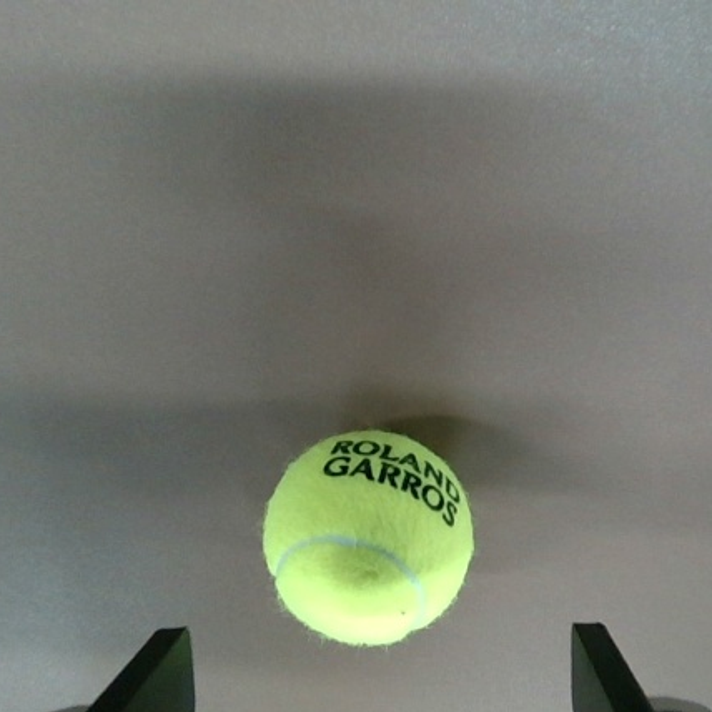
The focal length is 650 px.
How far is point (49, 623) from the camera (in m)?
0.289
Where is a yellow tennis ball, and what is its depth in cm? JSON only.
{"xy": [368, 536], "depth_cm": 17.9}
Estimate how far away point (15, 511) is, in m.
0.260
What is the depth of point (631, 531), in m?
0.239
